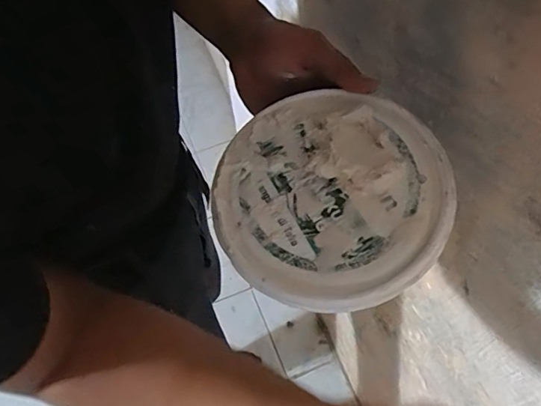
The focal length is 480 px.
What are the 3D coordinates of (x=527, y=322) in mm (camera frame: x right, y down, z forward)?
(241, 112, 452)

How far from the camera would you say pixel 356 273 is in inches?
13.19

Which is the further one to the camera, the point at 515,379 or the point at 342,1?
the point at 342,1

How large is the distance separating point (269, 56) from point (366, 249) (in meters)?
0.19

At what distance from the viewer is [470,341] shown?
0.57 m

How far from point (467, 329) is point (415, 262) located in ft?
0.97

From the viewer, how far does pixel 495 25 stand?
0.36 metres

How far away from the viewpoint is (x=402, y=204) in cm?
35.0

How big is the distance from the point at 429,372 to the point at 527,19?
1.848 ft

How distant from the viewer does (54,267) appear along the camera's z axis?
37.9 cm

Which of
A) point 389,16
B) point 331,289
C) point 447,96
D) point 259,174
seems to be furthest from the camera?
point 389,16

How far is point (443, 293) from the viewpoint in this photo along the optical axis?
0.60 metres

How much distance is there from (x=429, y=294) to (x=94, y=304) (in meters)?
0.44

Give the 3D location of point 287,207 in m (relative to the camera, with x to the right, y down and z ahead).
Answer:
(0.013, 0.004, 0.362)

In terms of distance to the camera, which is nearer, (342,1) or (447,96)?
(447,96)

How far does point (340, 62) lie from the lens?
0.39 meters

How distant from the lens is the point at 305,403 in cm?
33.5

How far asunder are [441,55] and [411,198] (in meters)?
0.16

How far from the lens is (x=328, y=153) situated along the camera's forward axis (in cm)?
35.9

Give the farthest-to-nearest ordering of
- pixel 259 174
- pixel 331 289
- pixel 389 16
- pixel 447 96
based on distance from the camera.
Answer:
pixel 389 16
pixel 447 96
pixel 259 174
pixel 331 289

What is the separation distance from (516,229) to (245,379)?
26.2cm

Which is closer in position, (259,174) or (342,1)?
(259,174)

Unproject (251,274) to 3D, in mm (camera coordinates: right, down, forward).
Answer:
(-13, 51, 345)
